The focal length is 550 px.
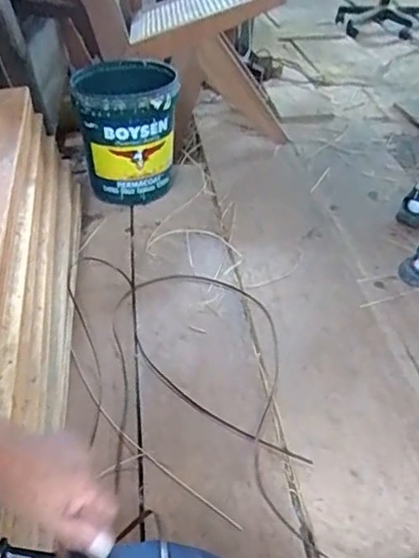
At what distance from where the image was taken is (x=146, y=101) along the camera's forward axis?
5.037ft

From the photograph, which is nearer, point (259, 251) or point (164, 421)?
point (164, 421)

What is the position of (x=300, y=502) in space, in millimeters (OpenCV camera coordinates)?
(157, 387, 904)

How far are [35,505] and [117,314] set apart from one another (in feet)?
3.059

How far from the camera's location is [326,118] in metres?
2.276

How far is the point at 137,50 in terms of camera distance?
194.2cm

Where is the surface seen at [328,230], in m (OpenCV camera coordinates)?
(0.325, -0.117, 1.633)

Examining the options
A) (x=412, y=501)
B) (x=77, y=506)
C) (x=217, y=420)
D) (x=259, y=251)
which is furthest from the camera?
(x=259, y=251)

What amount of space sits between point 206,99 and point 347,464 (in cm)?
173.3

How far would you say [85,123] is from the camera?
1592 millimetres

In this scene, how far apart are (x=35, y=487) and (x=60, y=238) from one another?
3.248ft

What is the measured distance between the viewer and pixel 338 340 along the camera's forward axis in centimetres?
122.6

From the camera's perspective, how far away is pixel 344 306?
4.409 ft

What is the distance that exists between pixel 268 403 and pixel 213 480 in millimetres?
214

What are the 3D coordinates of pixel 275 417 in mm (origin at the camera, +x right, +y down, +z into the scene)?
(126, 271, 1044)

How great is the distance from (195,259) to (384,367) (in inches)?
24.62

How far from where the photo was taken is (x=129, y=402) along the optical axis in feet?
3.530

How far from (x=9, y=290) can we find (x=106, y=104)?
74.6cm

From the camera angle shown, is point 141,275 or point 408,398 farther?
point 141,275

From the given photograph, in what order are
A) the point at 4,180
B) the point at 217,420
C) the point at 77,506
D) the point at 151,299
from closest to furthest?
1. the point at 77,506
2. the point at 217,420
3. the point at 4,180
4. the point at 151,299

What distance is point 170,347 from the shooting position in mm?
1195

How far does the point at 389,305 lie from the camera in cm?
136.6

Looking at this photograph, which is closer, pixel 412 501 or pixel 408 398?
pixel 412 501
